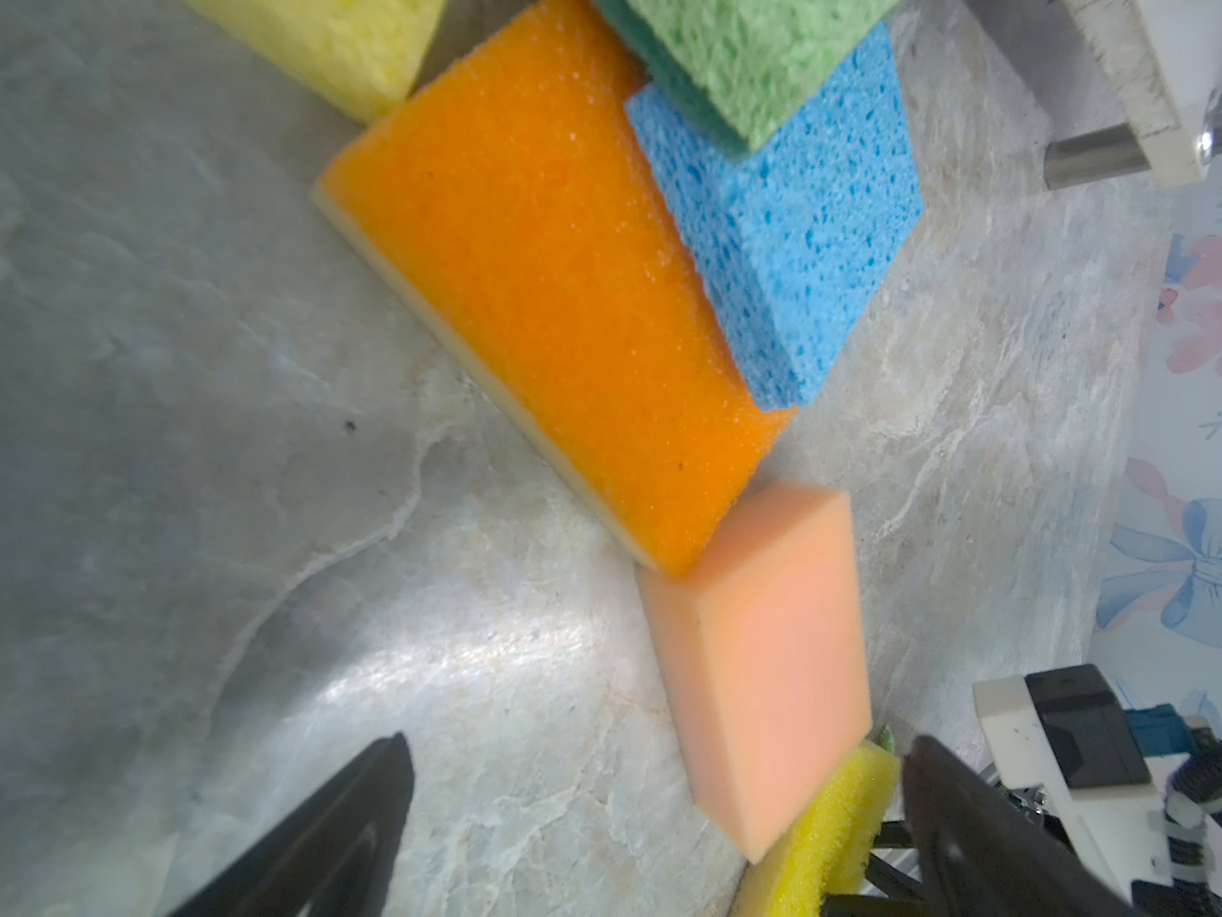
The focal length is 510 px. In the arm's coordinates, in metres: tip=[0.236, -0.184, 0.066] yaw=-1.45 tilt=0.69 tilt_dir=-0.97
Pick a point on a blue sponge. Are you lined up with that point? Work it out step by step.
Blue sponge: at (796, 221)
Going straight down, the gripper lands at: (524, 642)
Gap right in the picture: about 0.062 m
Gap up in the picture: about 0.102 m
Picture right, in the arm's axes = (cos(yaw), sin(yaw)) = (cos(-1.45), sin(-1.45)) = (0.121, -0.993)
Picture up, in the arm's axes = (-sin(yaw), cos(yaw)) = (0.993, 0.121)
Move = gap right * picture right + gap up * picture up = 0.062 * (0.121, -0.993) + 0.102 * (0.993, 0.121) = (0.109, -0.049) m
New position = tip + move = (0.236, -0.184) + (0.109, -0.049) = (0.345, -0.233) m
Length of the move = sqrt(0.109^2 + (-0.049)^2) = 0.120 m
Lined up (within 0.02 m)? 0.120 >= 0.02, so no
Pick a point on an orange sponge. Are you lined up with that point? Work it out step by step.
Orange sponge: at (496, 199)
Going straight down, the gripper lands at: (524, 642)
Gap right in the picture: about -0.011 m
Gap up in the picture: about 0.097 m
Picture right, in the arm's axes = (cos(yaw), sin(yaw)) = (cos(-1.45), sin(-1.45)) = (0.121, -0.993)
Picture up, in the arm's axes = (-sin(yaw), cos(yaw)) = (0.993, 0.121)
Move = gap right * picture right + gap up * picture up = -0.011 * (0.121, -0.993) + 0.097 * (0.993, 0.121) = (0.095, 0.023) m
New position = tip + move = (0.236, -0.184) + (0.095, 0.023) = (0.331, -0.161) m
Length of the move = sqrt(0.095^2 + 0.023^2) = 0.098 m
Lined up (within 0.02 m)? 0.098 >= 0.02, so no
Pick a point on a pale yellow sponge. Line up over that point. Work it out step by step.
Pale yellow sponge: at (816, 861)
Going straight down, the gripper lands at: (524, 642)
Gap right in the picture: about 0.119 m
Gap up in the picture: about -0.124 m
Picture right, in the arm's axes = (cos(yaw), sin(yaw)) = (cos(-1.45), sin(-1.45)) = (0.121, -0.993)
Picture up, in the arm's axes = (-sin(yaw), cos(yaw)) = (0.993, 0.121)
Move = gap right * picture right + gap up * picture up = 0.119 * (0.121, -0.993) + (-0.124) * (0.993, 0.121) = (-0.109, -0.133) m
New position = tip + move = (0.236, -0.184) + (-0.109, -0.133) = (0.127, -0.317) m
Length of the move = sqrt((-0.109)^2 + (-0.133)^2) = 0.172 m
Lined up before the move (within 0.02 m)? 0.172 >= 0.02, so no
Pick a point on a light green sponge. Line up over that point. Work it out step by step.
Light green sponge: at (740, 59)
Going straight down, the gripper lands at: (524, 642)
Gap right in the picture: about 0.019 m
Gap up in the picture: about 0.115 m
Picture right, in the arm's axes = (cos(yaw), sin(yaw)) = (cos(-1.45), sin(-1.45)) = (0.121, -0.993)
Picture up, in the arm's axes = (-sin(yaw), cos(yaw)) = (0.993, 0.121)
Move = gap right * picture right + gap up * picture up = 0.019 * (0.121, -0.993) + 0.115 * (0.993, 0.121) = (0.116, -0.005) m
New position = tip + move = (0.236, -0.184) + (0.116, -0.005) = (0.352, -0.189) m
Length of the move = sqrt(0.116^2 + (-0.005)^2) = 0.116 m
Lined up before the move (within 0.02 m)? 0.116 >= 0.02, so no
